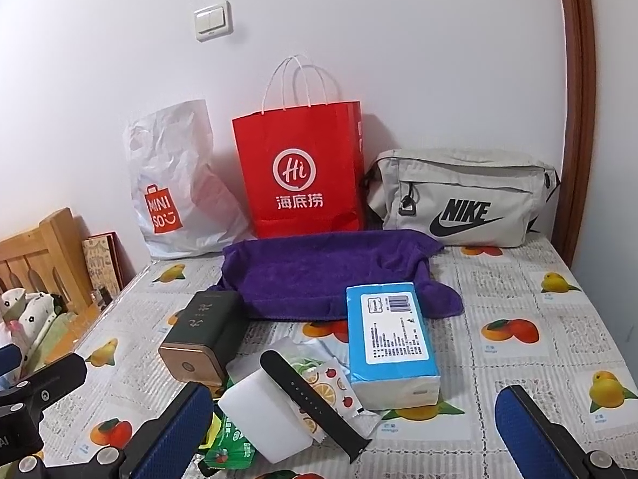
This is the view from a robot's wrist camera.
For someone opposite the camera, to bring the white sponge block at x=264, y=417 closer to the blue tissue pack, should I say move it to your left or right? left
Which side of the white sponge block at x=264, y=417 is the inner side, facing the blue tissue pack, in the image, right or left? right
